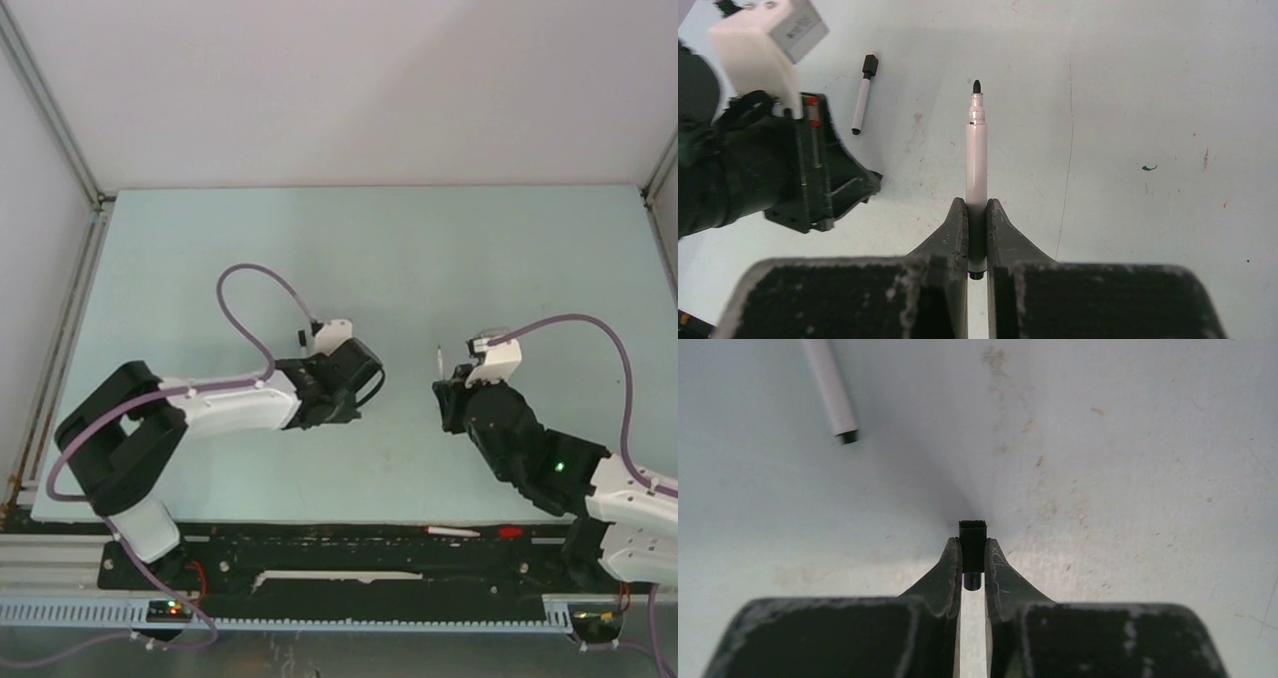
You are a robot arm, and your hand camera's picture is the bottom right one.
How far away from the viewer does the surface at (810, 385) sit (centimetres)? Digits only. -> 13.4
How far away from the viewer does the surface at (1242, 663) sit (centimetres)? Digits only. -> 20.4
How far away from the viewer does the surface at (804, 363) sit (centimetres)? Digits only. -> 13.2
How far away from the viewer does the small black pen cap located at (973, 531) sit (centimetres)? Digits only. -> 14.1
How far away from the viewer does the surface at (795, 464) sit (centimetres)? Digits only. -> 14.2
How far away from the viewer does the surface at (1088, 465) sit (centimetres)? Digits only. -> 15.7
